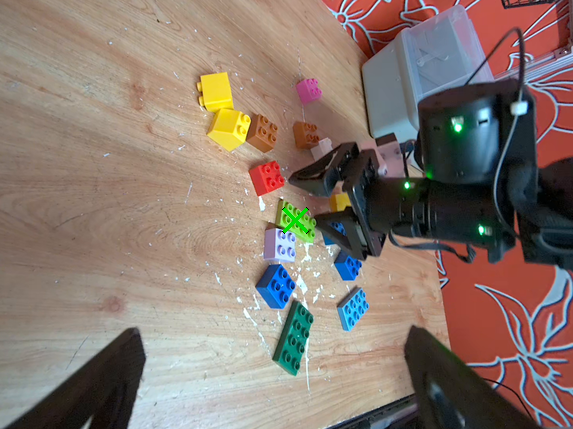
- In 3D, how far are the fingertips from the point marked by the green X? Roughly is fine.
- approximately 248 millimeters
